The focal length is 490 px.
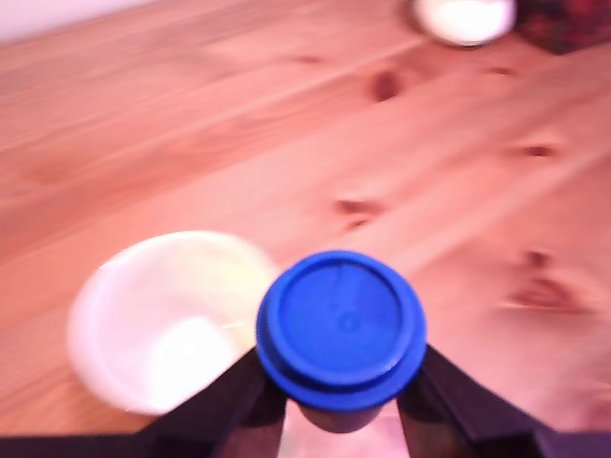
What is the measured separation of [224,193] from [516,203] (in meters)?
0.206

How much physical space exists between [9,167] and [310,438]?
271 millimetres

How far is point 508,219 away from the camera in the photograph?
337 millimetres

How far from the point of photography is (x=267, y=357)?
0.297ft

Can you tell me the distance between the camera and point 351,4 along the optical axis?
1.625 ft

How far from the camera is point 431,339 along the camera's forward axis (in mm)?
280

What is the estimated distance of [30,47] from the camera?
0.425 metres

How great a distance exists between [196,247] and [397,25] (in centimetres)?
35.5

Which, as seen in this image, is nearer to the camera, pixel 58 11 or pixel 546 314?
pixel 546 314

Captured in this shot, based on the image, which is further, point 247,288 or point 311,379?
point 247,288

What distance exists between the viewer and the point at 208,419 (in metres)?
0.085

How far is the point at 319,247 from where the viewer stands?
315mm

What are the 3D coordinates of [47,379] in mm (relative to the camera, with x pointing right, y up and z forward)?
(-133, -78, 258)

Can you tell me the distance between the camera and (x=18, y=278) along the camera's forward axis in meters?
0.292

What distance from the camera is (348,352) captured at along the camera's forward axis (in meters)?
0.087

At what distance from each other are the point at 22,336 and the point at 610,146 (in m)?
0.433

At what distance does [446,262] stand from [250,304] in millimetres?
144

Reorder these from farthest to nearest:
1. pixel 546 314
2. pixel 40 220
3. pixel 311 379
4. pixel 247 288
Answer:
pixel 40 220
pixel 546 314
pixel 247 288
pixel 311 379

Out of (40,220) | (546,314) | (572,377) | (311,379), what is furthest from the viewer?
(40,220)

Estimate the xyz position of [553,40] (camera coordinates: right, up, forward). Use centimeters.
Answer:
(23.4, 17.8, 46.0)

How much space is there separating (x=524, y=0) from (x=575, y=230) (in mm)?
260

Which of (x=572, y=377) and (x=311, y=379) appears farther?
(x=572, y=377)

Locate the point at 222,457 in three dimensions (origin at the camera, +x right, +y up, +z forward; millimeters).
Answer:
(-13, -37, 80)
